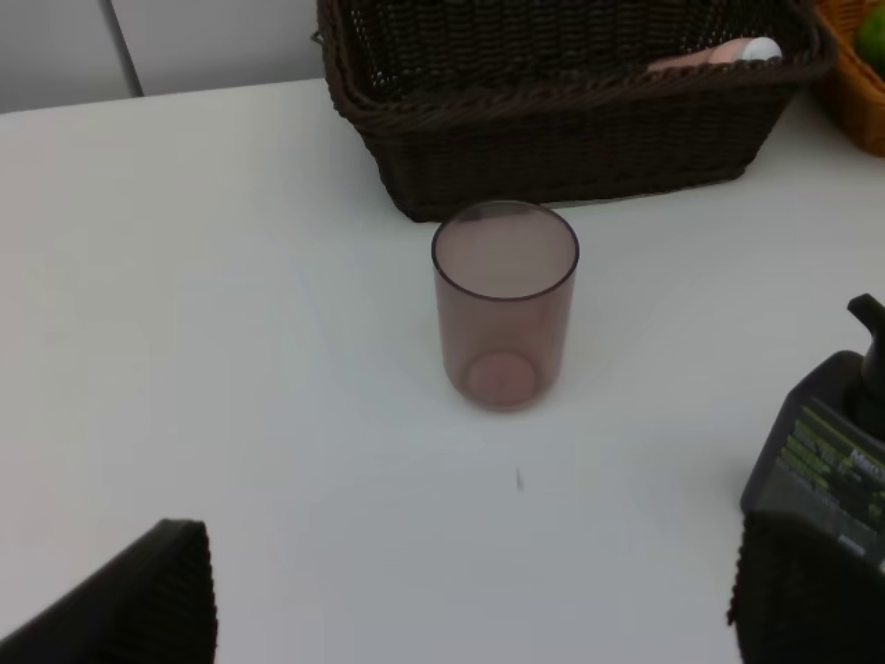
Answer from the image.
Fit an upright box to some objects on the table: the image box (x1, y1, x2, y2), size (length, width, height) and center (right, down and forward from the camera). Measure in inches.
translucent pink cup: [431, 202, 579, 411], [2.6, 2.5, 4.0], [1.2, -0.2, 17.0] in

